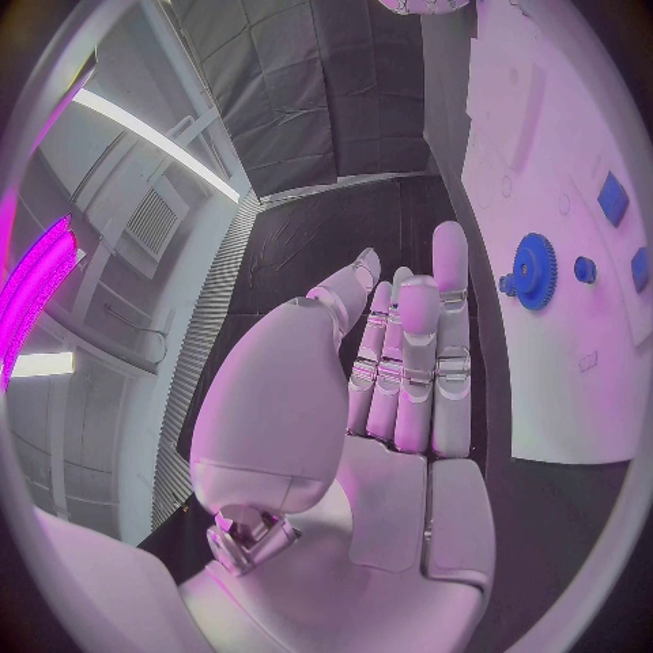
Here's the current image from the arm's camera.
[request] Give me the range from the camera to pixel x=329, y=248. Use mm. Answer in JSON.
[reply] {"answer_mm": 958}
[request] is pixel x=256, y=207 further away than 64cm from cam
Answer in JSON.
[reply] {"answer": true}
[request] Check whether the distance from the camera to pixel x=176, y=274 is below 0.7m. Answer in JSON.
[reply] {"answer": false}
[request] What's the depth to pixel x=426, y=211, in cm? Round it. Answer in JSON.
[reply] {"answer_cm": 82}
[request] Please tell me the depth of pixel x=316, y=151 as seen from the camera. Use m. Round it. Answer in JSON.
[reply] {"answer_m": 0.97}
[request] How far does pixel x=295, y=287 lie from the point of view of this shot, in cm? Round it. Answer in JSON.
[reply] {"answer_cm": 95}
